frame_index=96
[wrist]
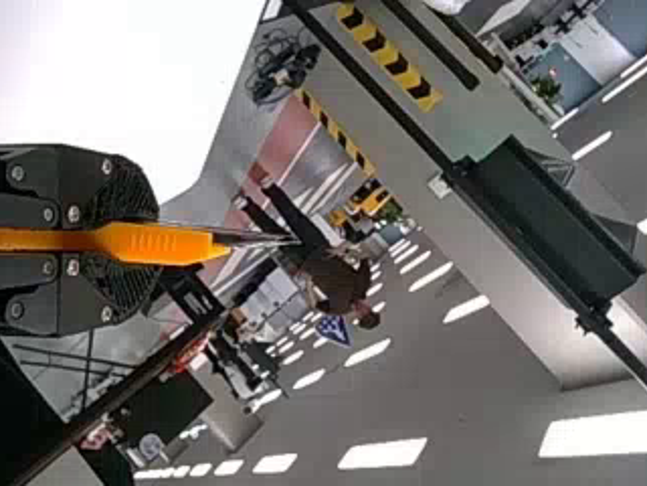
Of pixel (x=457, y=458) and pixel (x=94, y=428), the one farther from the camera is pixel (x=457, y=458).
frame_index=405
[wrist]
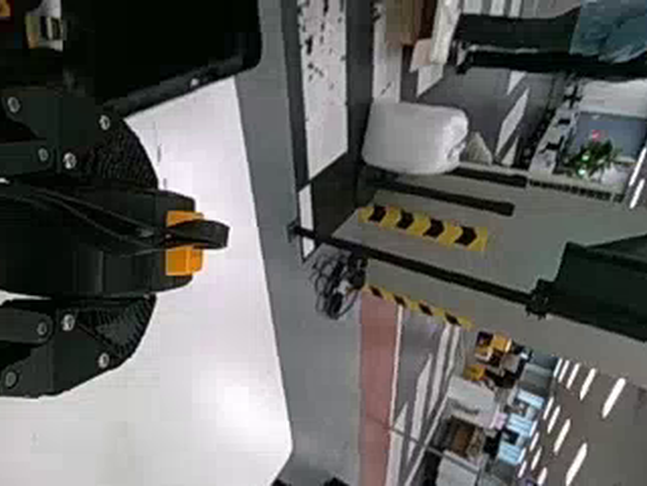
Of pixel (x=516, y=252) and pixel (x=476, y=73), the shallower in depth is pixel (x=516, y=252).
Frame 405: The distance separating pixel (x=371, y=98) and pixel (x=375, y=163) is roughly 1.2 feet.
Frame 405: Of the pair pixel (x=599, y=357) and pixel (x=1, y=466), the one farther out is pixel (x=599, y=357).
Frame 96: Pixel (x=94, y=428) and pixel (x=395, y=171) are 7.2 feet apart.
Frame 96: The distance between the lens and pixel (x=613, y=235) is 5.9 feet.
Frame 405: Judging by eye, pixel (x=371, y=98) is 8.5 feet from the camera.
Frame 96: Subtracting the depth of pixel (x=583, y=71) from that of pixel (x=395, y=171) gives -24.4 feet.
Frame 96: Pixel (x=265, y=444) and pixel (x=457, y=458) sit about 13.7 feet from each other.
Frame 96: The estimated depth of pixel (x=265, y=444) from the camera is 21.7 feet.
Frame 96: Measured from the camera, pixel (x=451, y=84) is 8.6 feet away.
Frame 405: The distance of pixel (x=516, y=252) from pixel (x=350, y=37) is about 4.9 feet.
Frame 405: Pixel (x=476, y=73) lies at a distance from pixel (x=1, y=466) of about 16.5 feet.
